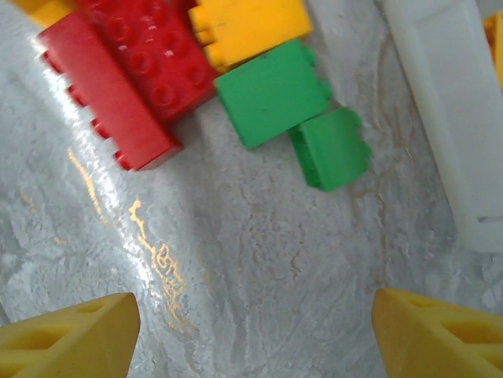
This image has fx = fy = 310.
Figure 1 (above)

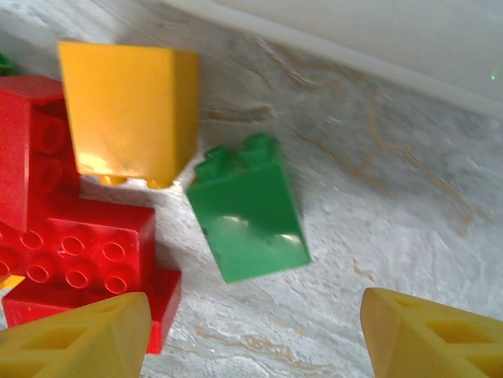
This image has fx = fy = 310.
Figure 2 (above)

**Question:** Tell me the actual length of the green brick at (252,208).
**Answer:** 0.049 m

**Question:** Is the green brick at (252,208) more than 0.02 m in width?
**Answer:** yep

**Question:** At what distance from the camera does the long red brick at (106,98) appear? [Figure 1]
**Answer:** 0.121 m

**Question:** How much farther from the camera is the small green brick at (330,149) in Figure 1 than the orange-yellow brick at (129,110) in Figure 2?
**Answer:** 0.043 m

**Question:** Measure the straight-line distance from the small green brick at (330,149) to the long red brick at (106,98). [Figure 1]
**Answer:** 0.094 m

